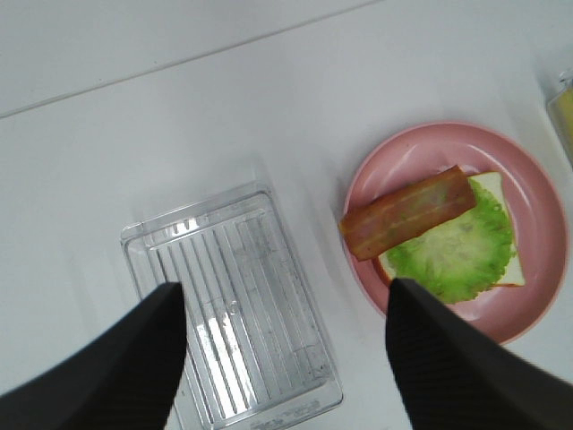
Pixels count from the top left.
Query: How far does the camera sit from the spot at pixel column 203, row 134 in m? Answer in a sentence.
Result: The distance from the camera to the spot at pixel column 203, row 134 comes out to 0.440 metres.
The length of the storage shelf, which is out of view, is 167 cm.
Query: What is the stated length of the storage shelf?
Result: The stated length of the storage shelf is 167 cm.
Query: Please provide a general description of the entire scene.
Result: A white surface holds a clear, ridged container and a round pink plate. On the plate are a green, leafy-looking item, a pale square piece and a brown rectangular piece. Two dark gripper fingers are visible at the lower edge of the view, and part of a yellowish object appears at the right edge.
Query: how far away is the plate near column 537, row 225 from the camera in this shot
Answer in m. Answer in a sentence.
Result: In camera coordinates, the plate near column 537, row 225 has a depth of 0.426 metres.
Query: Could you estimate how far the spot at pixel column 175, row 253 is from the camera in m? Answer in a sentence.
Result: The spot at pixel column 175, row 253 is at a depth of 0.420 metres.
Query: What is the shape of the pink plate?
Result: Round
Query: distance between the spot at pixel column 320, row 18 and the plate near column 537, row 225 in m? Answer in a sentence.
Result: The straight-line distance between the spot at pixel column 320, row 18 and the plate near column 537, row 225 is 0.299 metres.
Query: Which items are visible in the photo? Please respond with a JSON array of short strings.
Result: ["pink plate", "brown rectangular piece", "green leafy-looking item", "pale square piece", "clear ridged container", "partly visible yellowish object", "dark gripper fingers"]
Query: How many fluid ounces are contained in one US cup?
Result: One US cup contains 8 US fluid ounces.
